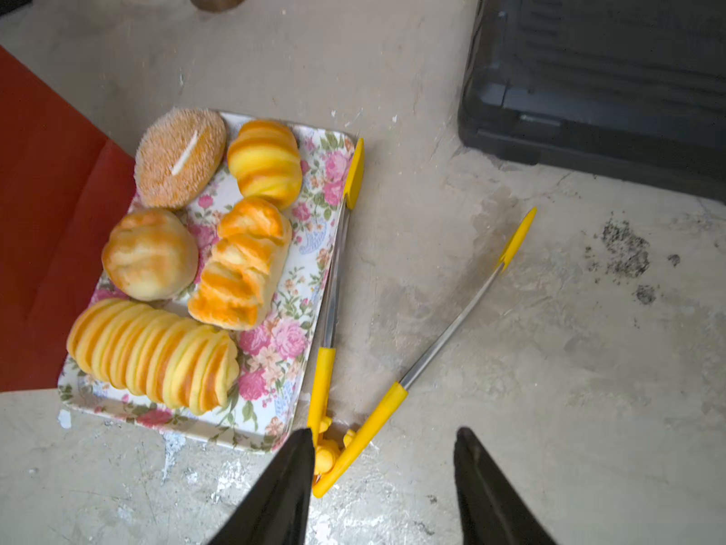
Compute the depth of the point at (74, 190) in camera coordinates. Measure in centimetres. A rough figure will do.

29 cm

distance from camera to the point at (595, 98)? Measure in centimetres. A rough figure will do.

25 cm

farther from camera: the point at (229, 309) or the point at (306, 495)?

the point at (229, 309)

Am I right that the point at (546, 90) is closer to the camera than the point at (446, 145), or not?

yes

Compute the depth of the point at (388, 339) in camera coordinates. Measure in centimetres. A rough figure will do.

29 cm

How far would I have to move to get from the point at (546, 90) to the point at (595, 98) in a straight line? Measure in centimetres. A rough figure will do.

4 cm

